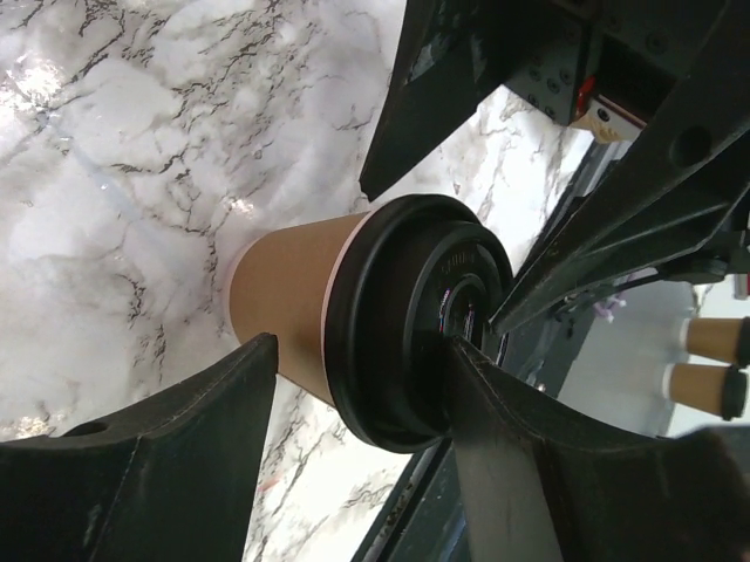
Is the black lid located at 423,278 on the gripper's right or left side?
Right

